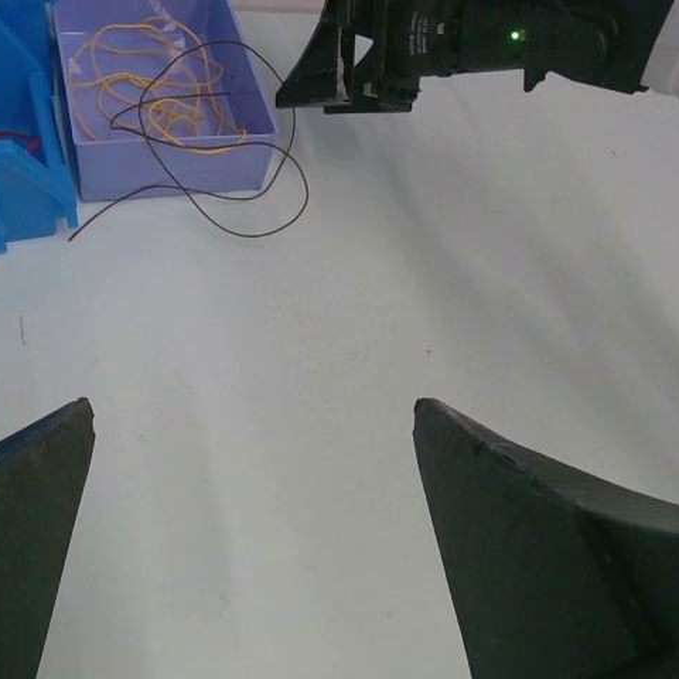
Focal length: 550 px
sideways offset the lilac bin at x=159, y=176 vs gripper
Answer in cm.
It's 8 cm left.
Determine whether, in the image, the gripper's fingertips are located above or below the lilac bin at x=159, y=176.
The gripper's fingertips appear below the lilac bin at x=159, y=176 in the image.
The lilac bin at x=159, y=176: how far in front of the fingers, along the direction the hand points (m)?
0.33 m along the approach axis.
